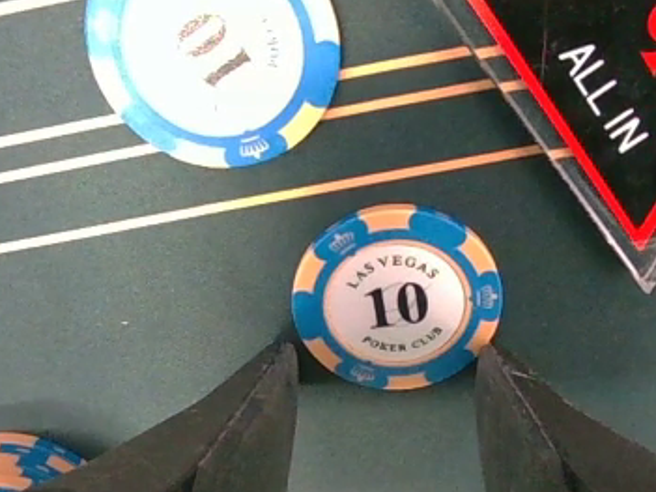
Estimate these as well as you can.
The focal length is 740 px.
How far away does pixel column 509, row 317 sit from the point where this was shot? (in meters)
0.142 meters
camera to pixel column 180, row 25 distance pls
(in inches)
4.6 inches
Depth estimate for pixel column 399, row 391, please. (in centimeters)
15.2 centimeters
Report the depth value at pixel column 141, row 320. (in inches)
5.8 inches
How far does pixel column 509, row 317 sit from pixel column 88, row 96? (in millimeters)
86 millimeters
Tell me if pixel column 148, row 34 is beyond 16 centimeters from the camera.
no
